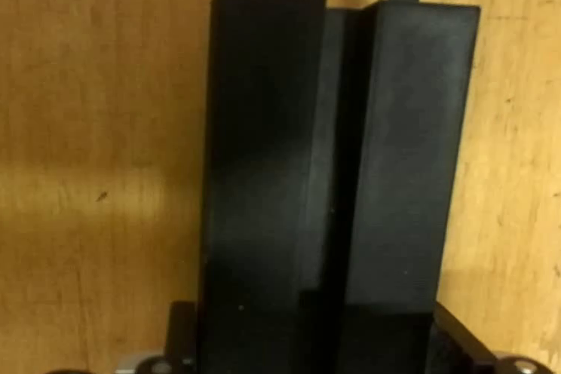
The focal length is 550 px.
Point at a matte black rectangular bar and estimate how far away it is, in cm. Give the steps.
Position in the image: (267, 23)
Opposite edges: (203, 214), (302, 218)
Apparent size = sqrt((302 - 203)^2 + (218 - 214)^2) = 99 px
Physical size ≈ 2.5 cm
Distance from the camera = focal length * physical size / apparent size = 550 * 2.5 / 99 = 13.9 cm
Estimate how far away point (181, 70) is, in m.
0.161
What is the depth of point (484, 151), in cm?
17.9
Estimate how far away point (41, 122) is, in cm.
16.0
